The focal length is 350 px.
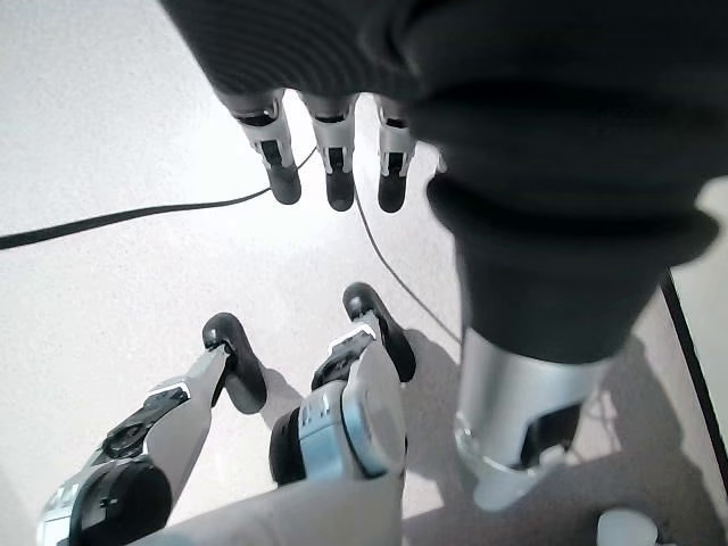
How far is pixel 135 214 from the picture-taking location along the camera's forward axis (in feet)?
2.22

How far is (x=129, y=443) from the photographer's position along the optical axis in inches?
14.24

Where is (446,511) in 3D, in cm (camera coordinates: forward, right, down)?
(65.5, 16.6, 39.3)

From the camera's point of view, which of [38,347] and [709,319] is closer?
[709,319]

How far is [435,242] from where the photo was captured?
1.956 ft

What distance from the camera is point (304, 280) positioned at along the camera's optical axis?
64.1 cm

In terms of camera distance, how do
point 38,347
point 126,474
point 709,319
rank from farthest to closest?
1. point 38,347
2. point 709,319
3. point 126,474

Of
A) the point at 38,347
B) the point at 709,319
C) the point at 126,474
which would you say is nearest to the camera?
the point at 126,474

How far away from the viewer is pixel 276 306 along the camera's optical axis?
654mm

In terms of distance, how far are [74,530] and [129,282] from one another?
0.52 m

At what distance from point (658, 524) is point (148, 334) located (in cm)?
96.5

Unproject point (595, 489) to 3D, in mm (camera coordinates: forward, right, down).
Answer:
(602, 407, 324)

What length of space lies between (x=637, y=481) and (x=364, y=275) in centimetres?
57.0

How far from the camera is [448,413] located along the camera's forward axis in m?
0.63

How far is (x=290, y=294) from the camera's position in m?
0.65

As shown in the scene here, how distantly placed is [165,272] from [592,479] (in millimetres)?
852

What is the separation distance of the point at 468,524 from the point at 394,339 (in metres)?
0.38

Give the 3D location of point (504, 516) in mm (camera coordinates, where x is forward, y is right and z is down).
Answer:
(638, 266, 392)

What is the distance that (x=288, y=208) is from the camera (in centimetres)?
63.1

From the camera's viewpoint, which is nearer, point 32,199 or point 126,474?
point 126,474

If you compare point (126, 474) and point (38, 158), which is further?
point (38, 158)

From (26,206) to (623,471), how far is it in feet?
3.99

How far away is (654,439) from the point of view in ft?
1.88
